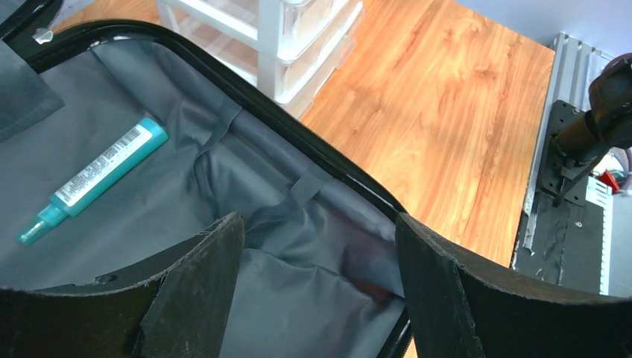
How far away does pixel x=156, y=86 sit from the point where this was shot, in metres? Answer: 0.374 metres
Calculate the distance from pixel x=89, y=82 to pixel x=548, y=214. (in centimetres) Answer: 60.2 centimetres
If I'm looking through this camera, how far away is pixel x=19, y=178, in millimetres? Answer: 319 millimetres
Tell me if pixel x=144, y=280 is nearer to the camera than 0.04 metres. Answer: Nope
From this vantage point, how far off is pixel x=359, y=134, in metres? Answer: 0.462 metres
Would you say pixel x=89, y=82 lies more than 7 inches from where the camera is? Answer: Yep
